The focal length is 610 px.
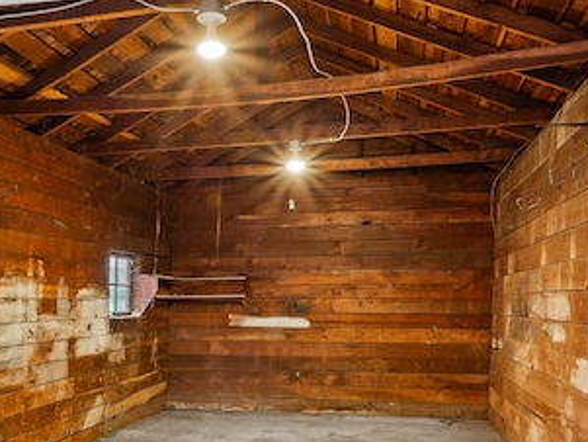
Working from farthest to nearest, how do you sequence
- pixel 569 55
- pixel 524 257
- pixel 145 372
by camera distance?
1. pixel 145 372
2. pixel 524 257
3. pixel 569 55

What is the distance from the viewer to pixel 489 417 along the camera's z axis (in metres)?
6.29

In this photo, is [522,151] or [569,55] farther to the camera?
[522,151]

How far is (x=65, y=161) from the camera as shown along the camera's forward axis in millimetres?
4857

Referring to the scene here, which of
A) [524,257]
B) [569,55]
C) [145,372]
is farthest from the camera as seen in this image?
[145,372]

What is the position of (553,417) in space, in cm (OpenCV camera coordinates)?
(166, 128, 407)

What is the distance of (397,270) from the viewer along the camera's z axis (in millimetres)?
6680

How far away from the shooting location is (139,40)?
13.2 feet

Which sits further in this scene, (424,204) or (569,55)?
(424,204)

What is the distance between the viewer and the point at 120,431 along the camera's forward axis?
214 inches

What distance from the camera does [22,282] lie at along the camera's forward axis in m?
4.16

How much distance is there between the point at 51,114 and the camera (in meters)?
4.02

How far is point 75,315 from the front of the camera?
4.82 m

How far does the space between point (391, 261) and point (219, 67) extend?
307 cm

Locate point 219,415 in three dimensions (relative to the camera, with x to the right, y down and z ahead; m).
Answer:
(-0.81, 2.12, 6.44)

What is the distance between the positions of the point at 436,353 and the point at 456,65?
367 centimetres

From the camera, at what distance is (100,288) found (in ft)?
17.4

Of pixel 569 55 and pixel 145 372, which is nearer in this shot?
pixel 569 55

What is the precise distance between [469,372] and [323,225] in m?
2.16

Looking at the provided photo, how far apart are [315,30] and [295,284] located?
10.1 ft

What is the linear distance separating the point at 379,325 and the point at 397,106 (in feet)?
7.52

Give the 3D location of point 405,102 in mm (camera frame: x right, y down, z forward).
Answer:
(943, -1004, 5694)

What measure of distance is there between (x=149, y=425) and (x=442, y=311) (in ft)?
10.6
